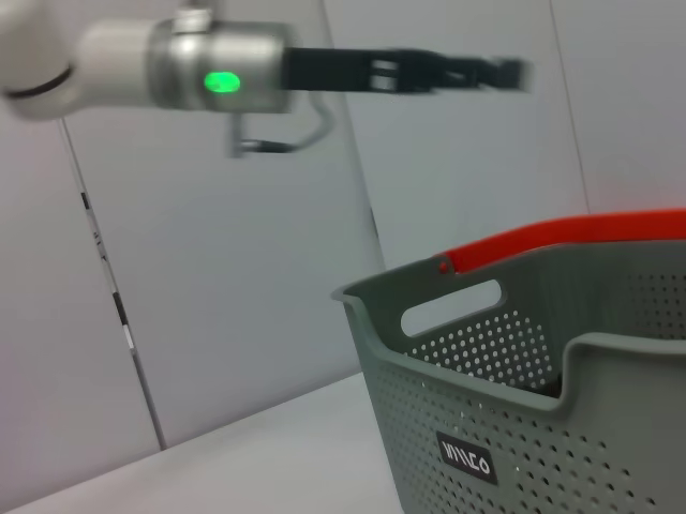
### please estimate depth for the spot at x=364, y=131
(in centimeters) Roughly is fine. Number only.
91

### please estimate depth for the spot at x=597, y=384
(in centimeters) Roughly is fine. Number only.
27

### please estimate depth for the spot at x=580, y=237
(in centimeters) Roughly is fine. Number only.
60

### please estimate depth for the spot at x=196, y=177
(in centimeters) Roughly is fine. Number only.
86

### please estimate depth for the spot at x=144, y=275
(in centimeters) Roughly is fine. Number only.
84

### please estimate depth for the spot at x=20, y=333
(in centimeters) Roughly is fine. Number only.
79

